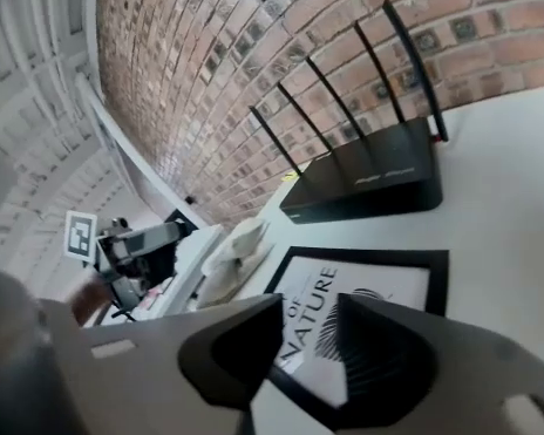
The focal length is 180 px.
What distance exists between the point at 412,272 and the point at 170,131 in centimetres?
126.3

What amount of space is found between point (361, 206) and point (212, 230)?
30.05 inches

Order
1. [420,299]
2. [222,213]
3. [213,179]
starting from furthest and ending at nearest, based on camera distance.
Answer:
[222,213] > [213,179] > [420,299]

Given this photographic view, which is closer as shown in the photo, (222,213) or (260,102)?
(260,102)

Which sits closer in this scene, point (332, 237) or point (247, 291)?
point (332, 237)

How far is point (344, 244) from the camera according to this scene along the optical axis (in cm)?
20.6

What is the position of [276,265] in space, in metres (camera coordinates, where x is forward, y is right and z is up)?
(0.283, 0.005, -0.077)

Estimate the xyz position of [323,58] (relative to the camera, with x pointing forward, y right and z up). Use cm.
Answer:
(30.3, 9.6, 35.8)

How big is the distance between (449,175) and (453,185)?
0.82 inches

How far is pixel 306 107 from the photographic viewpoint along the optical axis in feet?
1.39

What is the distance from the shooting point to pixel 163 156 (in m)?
1.37

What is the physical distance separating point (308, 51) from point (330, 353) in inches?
20.82

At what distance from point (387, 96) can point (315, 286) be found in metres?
0.40

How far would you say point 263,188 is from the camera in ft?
2.80

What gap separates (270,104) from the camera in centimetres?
48.3

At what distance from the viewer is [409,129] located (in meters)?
0.19

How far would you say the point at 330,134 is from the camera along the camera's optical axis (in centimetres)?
44.4

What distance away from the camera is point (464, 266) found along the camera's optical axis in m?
0.09

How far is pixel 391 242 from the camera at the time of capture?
0.16m

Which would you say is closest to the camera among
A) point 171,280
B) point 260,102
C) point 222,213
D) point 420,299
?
point 420,299

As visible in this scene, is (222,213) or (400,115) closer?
(400,115)

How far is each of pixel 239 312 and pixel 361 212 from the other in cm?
18.4

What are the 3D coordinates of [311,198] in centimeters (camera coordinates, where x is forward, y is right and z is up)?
(25.4, 5.7, 2.7)
